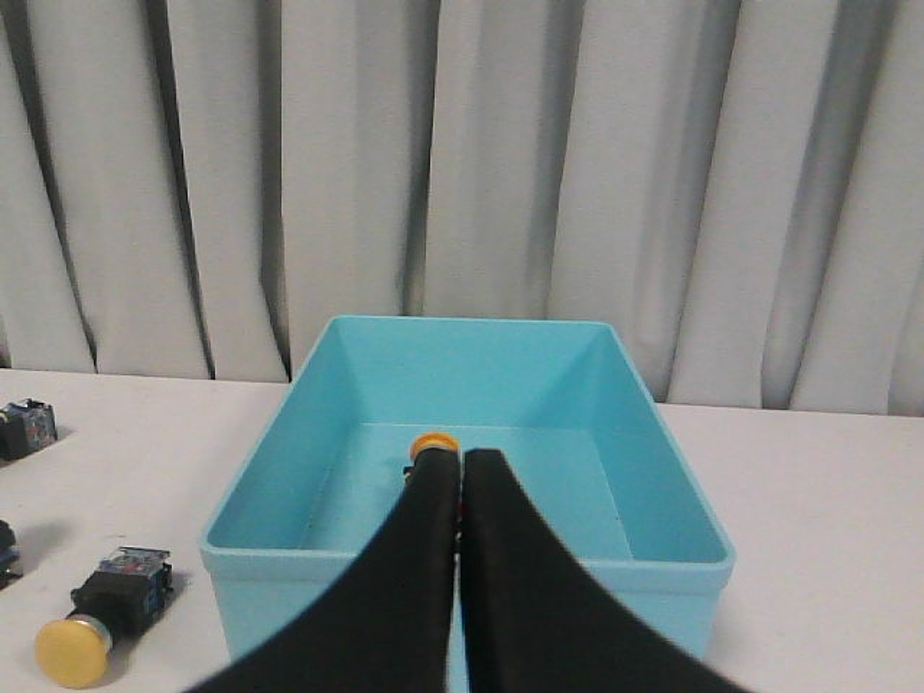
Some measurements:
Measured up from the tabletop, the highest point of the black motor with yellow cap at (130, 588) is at 1.4in.
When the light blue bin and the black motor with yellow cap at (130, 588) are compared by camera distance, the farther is the light blue bin.
